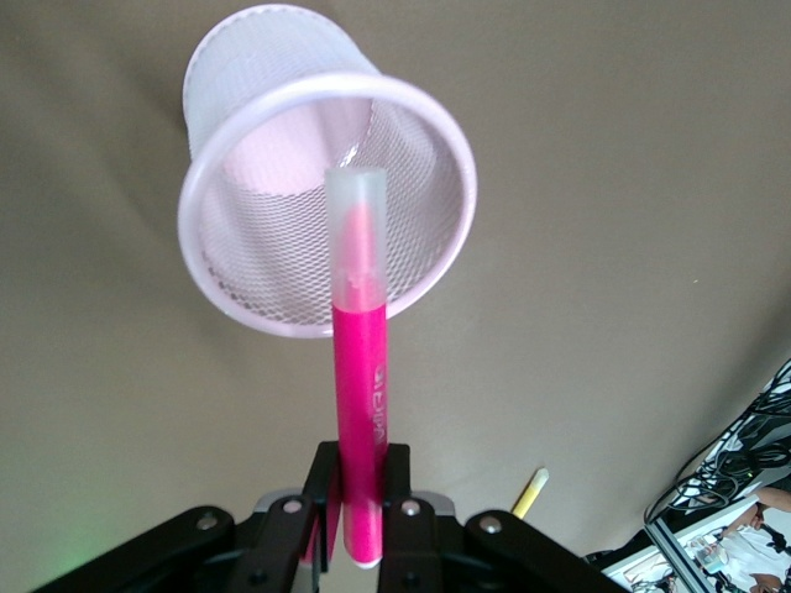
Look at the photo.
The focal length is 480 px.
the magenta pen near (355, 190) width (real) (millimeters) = 14
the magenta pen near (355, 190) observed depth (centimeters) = 11.7
